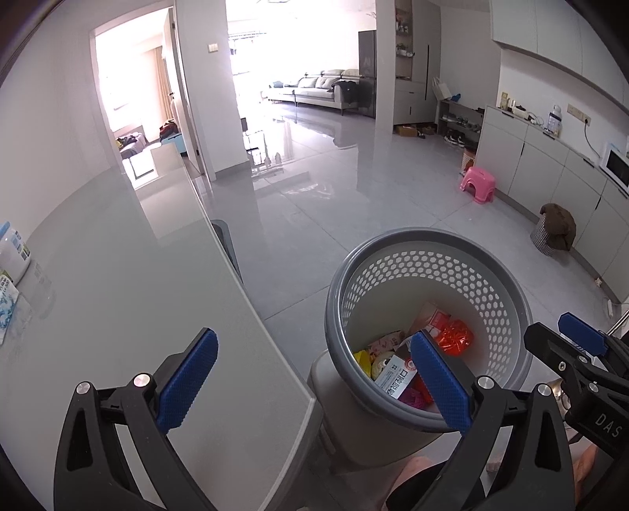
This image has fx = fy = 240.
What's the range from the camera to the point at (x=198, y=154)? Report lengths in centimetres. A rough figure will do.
214
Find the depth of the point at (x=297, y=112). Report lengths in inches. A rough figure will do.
162
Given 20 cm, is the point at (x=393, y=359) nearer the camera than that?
No
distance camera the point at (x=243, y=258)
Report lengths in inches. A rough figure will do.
54
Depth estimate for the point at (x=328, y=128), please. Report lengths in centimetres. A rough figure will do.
316
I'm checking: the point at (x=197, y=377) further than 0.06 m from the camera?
Yes
